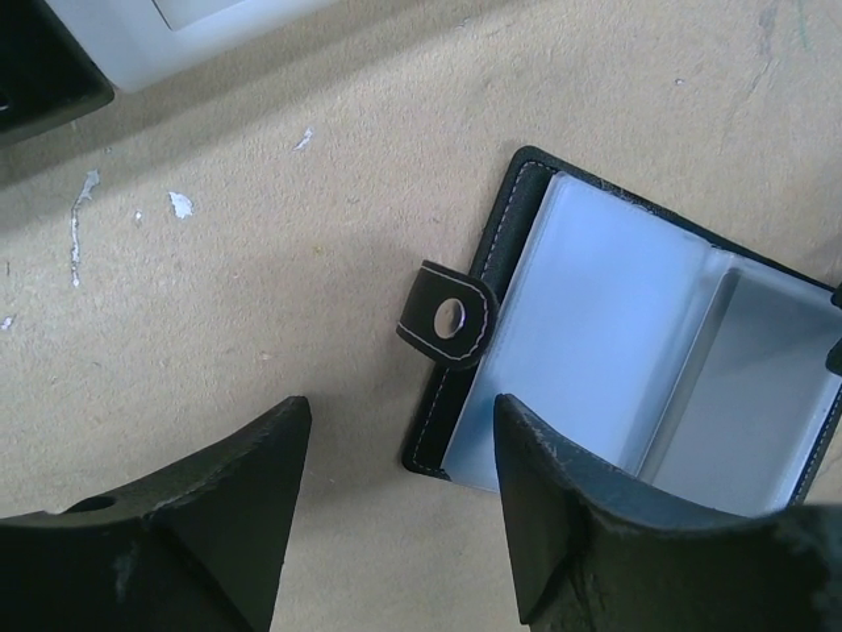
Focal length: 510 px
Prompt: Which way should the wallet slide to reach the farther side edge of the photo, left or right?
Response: Left.

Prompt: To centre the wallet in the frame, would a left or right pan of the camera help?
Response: Right.

